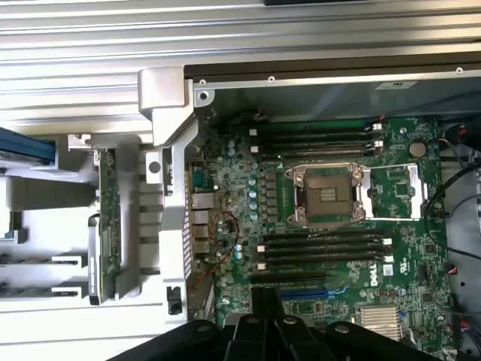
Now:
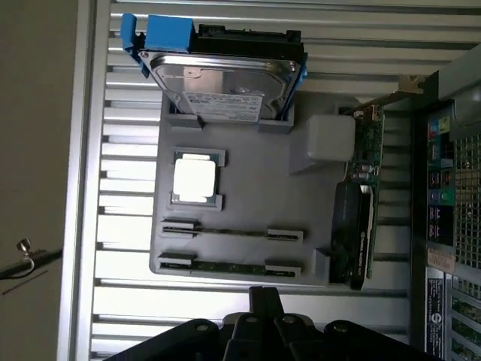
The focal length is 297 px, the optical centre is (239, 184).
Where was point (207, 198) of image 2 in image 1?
[5, 234]
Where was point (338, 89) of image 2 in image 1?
[122, 129]
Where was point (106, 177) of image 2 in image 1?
out of view
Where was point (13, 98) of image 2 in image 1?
out of view
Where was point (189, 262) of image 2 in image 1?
out of view
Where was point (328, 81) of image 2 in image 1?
[113, 123]
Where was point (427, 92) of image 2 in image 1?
hidden
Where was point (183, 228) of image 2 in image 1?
out of view
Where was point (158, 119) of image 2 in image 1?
out of view
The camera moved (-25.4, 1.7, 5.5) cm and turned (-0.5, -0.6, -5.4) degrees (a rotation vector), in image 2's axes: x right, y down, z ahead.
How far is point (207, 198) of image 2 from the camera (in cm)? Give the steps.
In image 1: (5, 234)
Lens distortion: small
With the camera's turn undone = (5, 234) rotated by (0.5, 0.6, 5.4) degrees = (7, 209)
Parallax in x = 7 − 207 = -200 px
Pixels from centre = 7 − 239 = -232 px
Depth = (focal length × move right − pixels from centre × move ahead) ÷ parallax = (297 × (-25.4) − (-232) × 5.5) ÷ (-200) = (-7543.8 − (-1276)) ÷ (-200) = -6267.8 ÷ (-200) = 31.3 cm
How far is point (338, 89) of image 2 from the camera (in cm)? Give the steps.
In image 1: (122, 129)
Lens distortion: small
With the camera's turn undone = (122, 129) rotated by (0.5, 0.6, 5.4) degrees = (131, 116)
Parallax in x = 131 − 338 = -207 px
Pixels from centre = 131 − 239 = -108 px
Depth = (focal length × move right − pixels from centre × move ahead) ÷ parallax = (297 × (-25.4) − (-108) × 5.5) ÷ (-207) = (-7543.8 − (-594)) ÷ (-207) = -6949.8 ÷ (-207) = 33.6 cm
